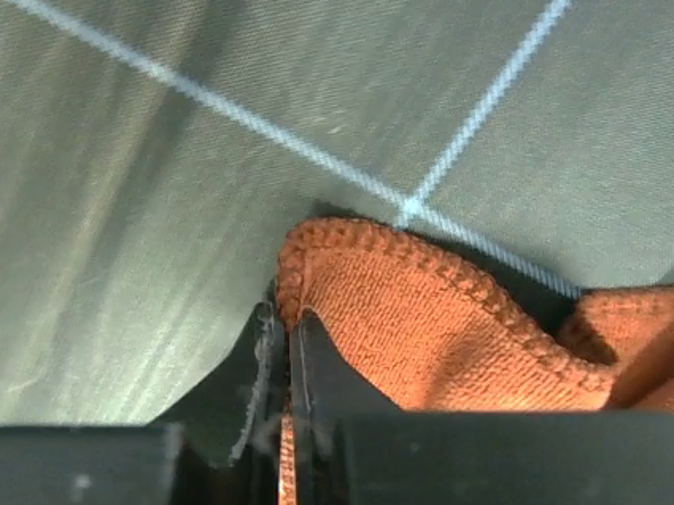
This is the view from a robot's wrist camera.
How far is point (379, 254) from where the picture was taken?
a) 26.9 centimetres
b) 14.1 centimetres
b
How far is point (356, 40) from where the picture was taken?
a) 2.8 centimetres
b) 12.5 centimetres
c) 7.6 centimetres
d) 4.6 centimetres
b
How far is point (131, 412) from where the picture was taken?
a) 34.9 centimetres
b) 16.4 centimetres
b
